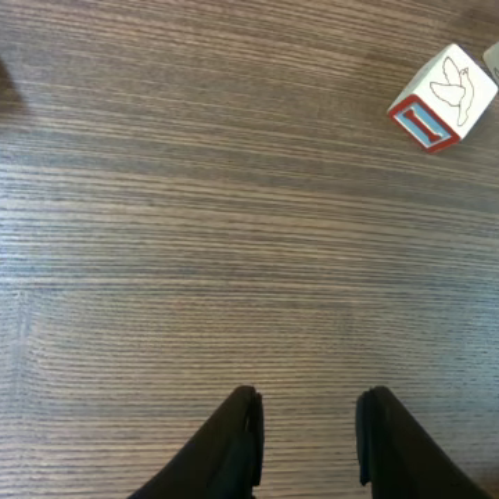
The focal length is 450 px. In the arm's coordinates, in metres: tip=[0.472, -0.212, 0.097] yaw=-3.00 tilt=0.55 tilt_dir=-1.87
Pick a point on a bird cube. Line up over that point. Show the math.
Bird cube: at (442, 103)
Where the gripper would land: (254, 336)
Gap right in the image ≈ 0.073 m
Gap up in the image ≈ 0.099 m
Image right, in the arm's axes = (cos(yaw), sin(yaw)) = (cos(-3.00), sin(-3.00)) = (-0.990, -0.141)
Image up, in the arm's axes = (-sin(yaw), cos(yaw)) = (0.141, -0.990)
Move = gap right · image right + gap up · image up = 0.073 · (-0.990, -0.141) + 0.099 · (0.141, -0.990) = (-0.058, -0.108) m
New position = tip + move = (0.472, -0.212) + (-0.058, -0.108) = (0.414, -0.320) m
Length of the move = √((-0.058)² + (-0.108)²) = 0.123 m
Lined up to begin with (within 0.02 m)? 0.123 ≥ 0.02, so no
